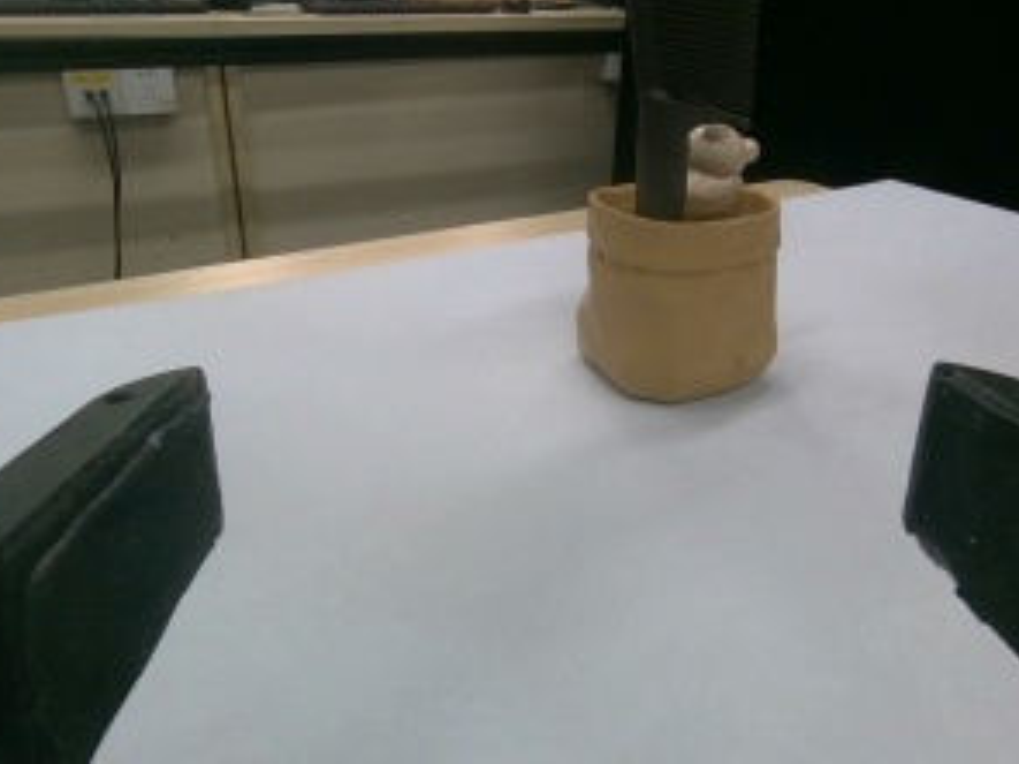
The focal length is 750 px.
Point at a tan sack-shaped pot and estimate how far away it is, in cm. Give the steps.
Pixel: (678, 309)
Edge pixels: (589, 290), (776, 295)
Span in the image = sqrt((776 - 589)**2 + (295 - 290)**2) = 187 px
Actual span ~ 7.6 cm
Depth = focal length * actual span / span in the image = 750 * 7.6 / 187 = 30.5 cm
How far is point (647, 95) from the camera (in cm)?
25.8
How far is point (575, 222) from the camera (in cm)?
60.3
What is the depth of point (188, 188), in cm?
141.3
